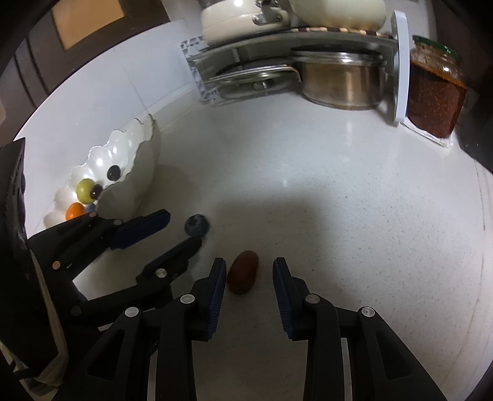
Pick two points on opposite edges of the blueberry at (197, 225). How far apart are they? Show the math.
Physical size ≈ 2.4 cm
Endpoints: (184, 223), (210, 227)
Size in the image = √((210 - 184)² + (227 - 223)²) = 26 px
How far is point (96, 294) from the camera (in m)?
0.155
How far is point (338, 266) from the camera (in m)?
0.120
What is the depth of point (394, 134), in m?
0.184
